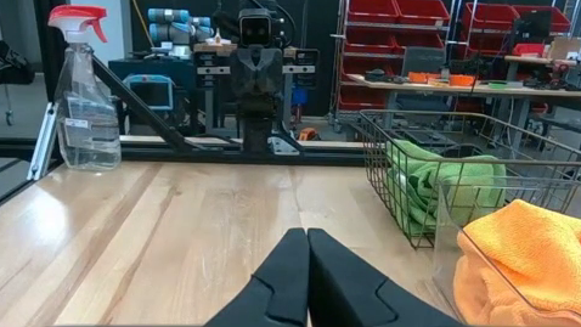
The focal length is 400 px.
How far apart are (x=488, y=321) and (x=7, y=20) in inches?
188.20

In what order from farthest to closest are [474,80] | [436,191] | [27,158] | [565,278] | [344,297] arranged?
[474,80]
[27,158]
[436,191]
[565,278]
[344,297]

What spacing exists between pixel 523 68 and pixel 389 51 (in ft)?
3.99

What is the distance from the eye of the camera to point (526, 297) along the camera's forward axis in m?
0.28

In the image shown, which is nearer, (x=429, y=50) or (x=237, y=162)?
(x=237, y=162)

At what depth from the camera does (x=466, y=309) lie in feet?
1.19

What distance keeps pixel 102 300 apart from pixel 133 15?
4.60 metres

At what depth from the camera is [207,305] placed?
1.179 feet

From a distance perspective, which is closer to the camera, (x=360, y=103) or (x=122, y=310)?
(x=122, y=310)

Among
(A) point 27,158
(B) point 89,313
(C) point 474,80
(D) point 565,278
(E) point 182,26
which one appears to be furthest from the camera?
(C) point 474,80

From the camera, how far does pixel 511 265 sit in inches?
12.82

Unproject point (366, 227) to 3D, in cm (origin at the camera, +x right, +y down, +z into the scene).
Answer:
(10.1, 8.7, 53.3)

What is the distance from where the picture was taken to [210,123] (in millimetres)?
2747

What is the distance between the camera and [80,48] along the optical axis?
639 millimetres

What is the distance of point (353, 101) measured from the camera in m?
3.82

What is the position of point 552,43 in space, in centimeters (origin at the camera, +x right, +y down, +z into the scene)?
(229.3, -105.3, 358.5)

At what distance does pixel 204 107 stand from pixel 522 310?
2.71 m

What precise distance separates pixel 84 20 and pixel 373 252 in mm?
558

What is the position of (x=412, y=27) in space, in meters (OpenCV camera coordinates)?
(1.122, -1.253, 3.728)

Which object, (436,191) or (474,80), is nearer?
(436,191)

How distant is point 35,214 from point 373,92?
11.368 feet

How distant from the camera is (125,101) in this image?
70.9 cm

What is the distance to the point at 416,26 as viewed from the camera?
372.0 cm
